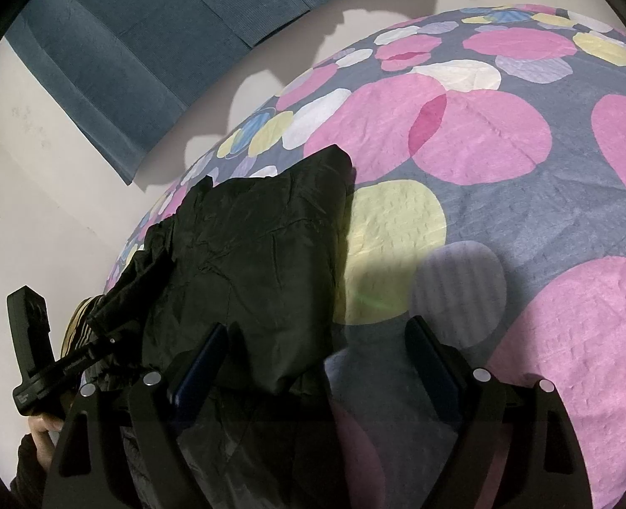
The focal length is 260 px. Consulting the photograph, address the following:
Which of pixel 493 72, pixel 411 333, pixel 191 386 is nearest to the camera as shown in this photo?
pixel 191 386

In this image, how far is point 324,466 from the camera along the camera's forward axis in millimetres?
82

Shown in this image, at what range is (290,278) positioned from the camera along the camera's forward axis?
0.12 m

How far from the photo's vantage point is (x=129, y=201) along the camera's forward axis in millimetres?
889

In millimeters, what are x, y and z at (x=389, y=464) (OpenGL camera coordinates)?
(30, -84, -74)

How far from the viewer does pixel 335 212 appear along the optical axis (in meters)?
0.15

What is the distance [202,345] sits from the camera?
9.1 centimetres

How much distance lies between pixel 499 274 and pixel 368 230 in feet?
0.27

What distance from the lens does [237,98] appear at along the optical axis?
0.64m

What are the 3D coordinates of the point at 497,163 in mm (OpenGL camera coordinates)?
(107, 53, -114)

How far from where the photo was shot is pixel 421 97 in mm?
188

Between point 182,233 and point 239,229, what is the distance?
0.586ft

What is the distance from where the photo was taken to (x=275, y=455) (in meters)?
0.09

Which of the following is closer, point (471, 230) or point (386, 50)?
point (471, 230)

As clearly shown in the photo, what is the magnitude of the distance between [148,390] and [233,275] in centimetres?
9.2

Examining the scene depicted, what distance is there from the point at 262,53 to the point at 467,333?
2.514ft

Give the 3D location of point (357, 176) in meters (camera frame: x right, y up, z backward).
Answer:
(0.034, 0.061, -0.189)

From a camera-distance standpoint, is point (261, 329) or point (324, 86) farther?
point (324, 86)

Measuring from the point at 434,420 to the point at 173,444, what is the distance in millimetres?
91

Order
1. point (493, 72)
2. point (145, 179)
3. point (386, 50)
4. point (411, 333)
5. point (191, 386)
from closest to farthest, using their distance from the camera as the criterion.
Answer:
point (191, 386)
point (411, 333)
point (493, 72)
point (386, 50)
point (145, 179)

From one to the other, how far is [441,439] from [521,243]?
90mm

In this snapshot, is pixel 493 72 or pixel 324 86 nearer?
pixel 493 72

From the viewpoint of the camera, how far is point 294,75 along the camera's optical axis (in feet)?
1.94
